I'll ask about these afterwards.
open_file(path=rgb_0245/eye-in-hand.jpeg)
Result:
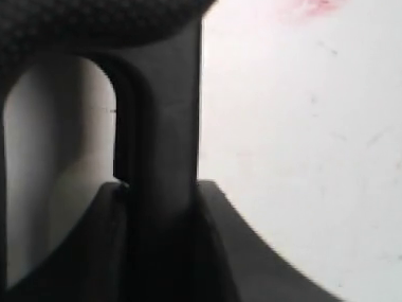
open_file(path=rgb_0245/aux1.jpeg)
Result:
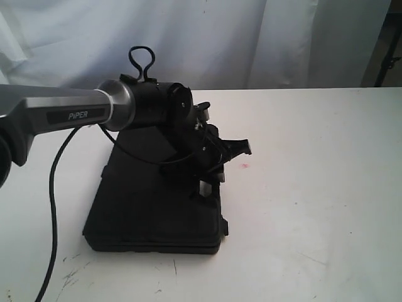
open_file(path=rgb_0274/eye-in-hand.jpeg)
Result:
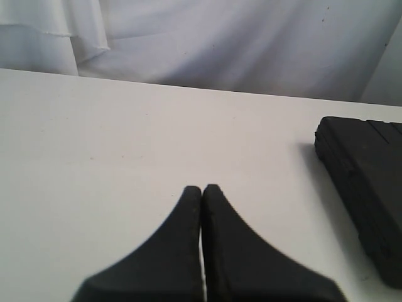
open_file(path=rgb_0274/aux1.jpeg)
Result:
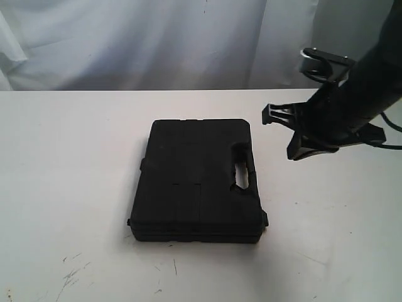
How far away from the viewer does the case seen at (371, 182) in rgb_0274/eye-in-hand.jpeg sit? About 0.350 m.
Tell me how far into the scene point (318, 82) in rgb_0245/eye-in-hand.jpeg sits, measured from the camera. It's 0.165 m away.
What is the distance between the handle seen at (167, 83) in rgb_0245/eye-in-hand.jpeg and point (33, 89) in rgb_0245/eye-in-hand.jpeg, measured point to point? ~0.048 m
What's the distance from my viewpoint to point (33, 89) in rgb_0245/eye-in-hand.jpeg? Roughly 0.129 m from the viewpoint.
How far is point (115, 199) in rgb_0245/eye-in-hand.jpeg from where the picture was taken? I'd say 0.106 m.
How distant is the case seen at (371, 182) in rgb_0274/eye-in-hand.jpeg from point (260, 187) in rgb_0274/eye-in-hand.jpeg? approx 0.133 m
